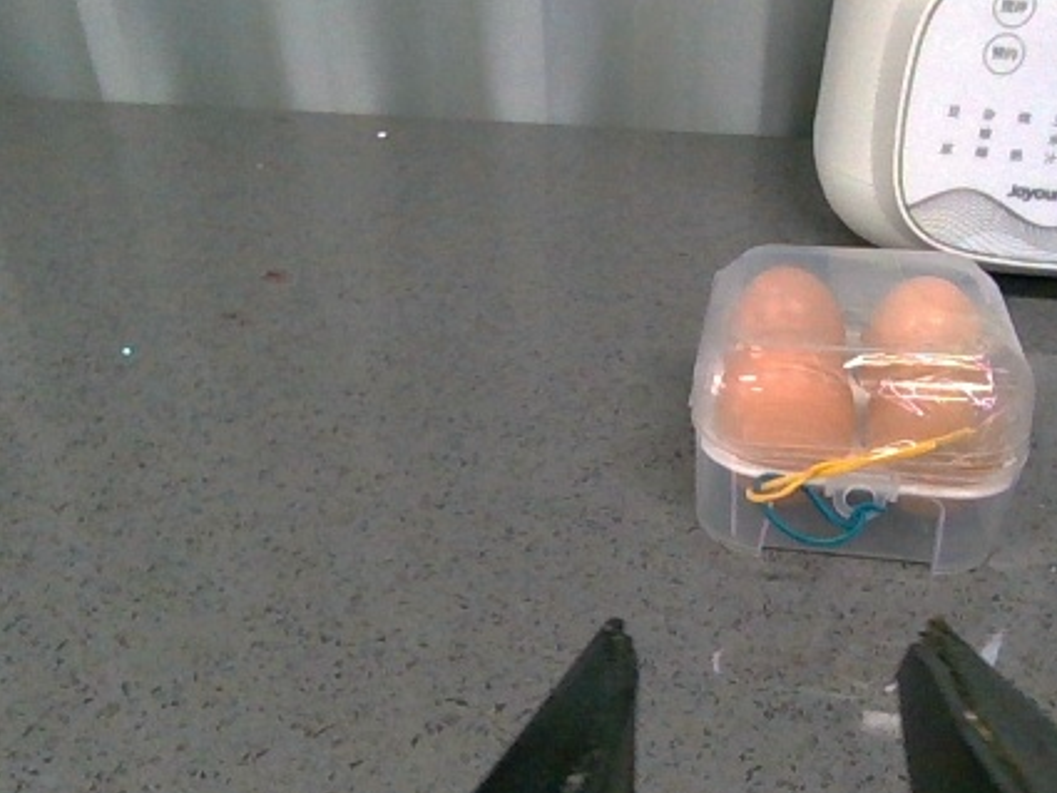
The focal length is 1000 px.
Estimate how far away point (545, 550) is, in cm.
30.4
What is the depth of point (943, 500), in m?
0.290
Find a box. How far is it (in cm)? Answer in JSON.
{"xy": [864, 381], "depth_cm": 29.3}
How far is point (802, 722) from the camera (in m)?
0.251
